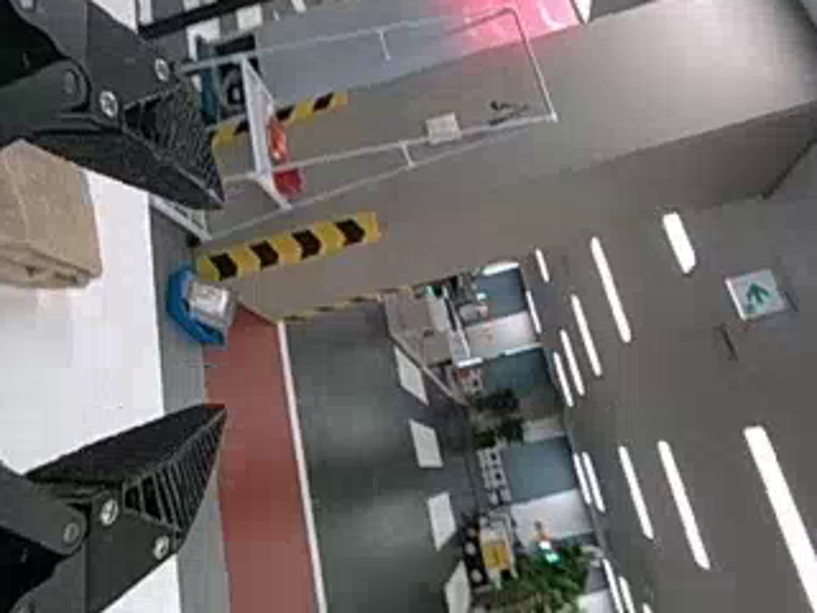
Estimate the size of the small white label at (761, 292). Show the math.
True span ≈ 22.5 cm
Endpoints: (734, 301), (778, 287)
Apparent span = sqrt((778 - 734)^2 + (301 - 287)^2) = 46 px
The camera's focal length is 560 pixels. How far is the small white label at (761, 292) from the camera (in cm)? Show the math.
Depth = focal length * true span / apparent span = 560 * 22.5 / 46 = 273.9 cm
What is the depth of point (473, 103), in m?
2.360
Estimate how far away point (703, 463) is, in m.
4.889
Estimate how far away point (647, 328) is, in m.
5.597
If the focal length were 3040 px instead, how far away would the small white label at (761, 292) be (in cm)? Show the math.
Depth = focal length * true span / apparent span = 3040 * 22.5 / 46 = 1487.0 cm
